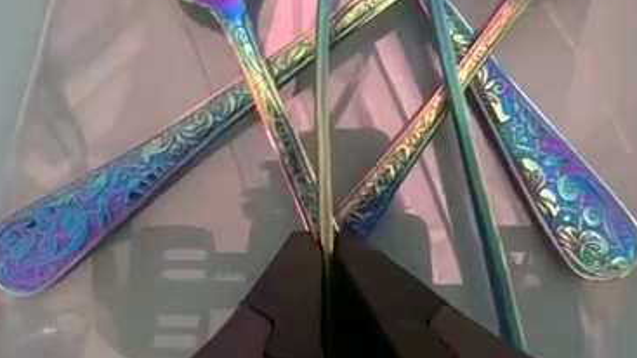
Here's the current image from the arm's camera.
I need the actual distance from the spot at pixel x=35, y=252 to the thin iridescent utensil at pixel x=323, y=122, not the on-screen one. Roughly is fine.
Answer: About 78 mm, straight-line.
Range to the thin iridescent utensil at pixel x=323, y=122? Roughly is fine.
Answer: Somewhere near 130 mm.
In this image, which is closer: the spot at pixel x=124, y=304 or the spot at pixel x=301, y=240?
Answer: The spot at pixel x=301, y=240.
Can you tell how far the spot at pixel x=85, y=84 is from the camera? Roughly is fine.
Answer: Looks like 139 mm.
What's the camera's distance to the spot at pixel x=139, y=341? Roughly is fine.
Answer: Estimated at 136 mm.
